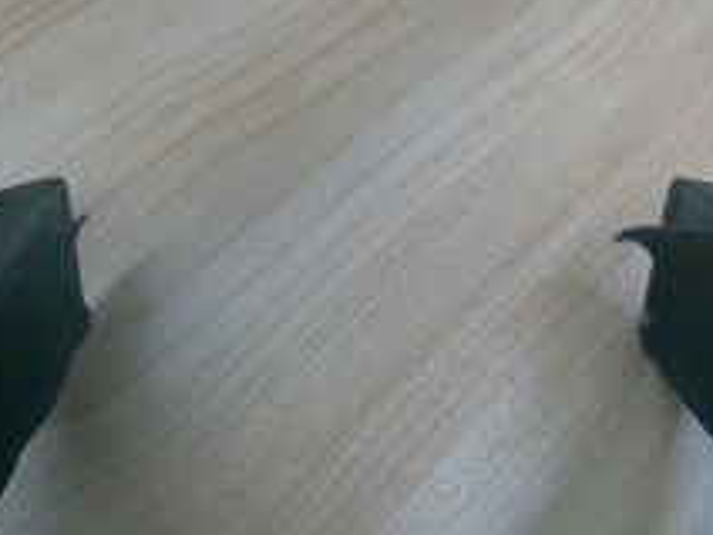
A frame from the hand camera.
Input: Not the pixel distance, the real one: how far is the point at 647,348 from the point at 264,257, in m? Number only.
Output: 0.058
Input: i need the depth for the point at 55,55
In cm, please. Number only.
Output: 12.2
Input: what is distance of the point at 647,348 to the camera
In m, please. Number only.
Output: 0.110
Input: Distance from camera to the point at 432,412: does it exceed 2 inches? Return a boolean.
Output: true
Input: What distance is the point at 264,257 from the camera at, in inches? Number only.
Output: 4.4
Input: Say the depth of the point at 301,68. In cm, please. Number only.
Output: 12.3
